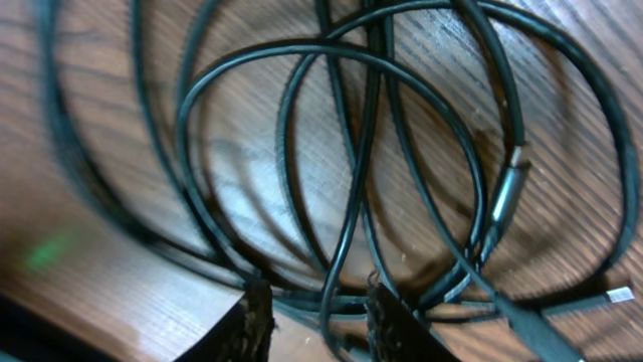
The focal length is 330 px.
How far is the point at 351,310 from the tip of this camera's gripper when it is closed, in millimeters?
83

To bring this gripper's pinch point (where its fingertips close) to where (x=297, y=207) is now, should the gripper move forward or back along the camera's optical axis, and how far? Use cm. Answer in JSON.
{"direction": "forward", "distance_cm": 5.7}

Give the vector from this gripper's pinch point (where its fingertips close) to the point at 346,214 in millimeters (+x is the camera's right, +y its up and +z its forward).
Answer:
(11, 19, 50)

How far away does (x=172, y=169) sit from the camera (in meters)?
0.15

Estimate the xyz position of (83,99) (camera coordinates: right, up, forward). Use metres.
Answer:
(-0.107, 0.037, 0.145)

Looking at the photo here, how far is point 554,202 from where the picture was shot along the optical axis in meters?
0.13

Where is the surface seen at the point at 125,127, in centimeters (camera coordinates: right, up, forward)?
(-9.0, 2.5, 14.8)

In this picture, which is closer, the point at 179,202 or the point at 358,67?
the point at 358,67

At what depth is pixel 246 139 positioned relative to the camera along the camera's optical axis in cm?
14.1

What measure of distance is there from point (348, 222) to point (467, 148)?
0.06 m

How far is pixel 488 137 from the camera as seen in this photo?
0.12m

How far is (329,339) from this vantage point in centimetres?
17.6

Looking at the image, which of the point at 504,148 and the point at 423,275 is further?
the point at 423,275

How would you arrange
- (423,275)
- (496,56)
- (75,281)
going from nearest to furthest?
(496,56) < (423,275) < (75,281)

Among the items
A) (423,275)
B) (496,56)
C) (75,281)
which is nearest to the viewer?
(496,56)

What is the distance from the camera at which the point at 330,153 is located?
0.453 ft

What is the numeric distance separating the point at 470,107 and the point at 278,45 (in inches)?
2.94

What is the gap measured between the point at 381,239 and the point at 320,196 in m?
0.04

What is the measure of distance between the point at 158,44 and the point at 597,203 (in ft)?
0.61

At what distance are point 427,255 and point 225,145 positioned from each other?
0.345 feet

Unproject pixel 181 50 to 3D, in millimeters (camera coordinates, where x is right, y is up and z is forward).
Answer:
(-56, 52, 129)

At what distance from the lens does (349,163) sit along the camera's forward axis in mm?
139

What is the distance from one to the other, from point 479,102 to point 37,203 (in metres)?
0.23

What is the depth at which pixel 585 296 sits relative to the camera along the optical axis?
148mm

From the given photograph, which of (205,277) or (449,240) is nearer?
(449,240)

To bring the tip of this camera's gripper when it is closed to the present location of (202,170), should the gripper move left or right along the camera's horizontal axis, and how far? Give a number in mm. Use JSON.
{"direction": "left", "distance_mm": 55}

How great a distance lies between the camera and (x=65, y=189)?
170 millimetres
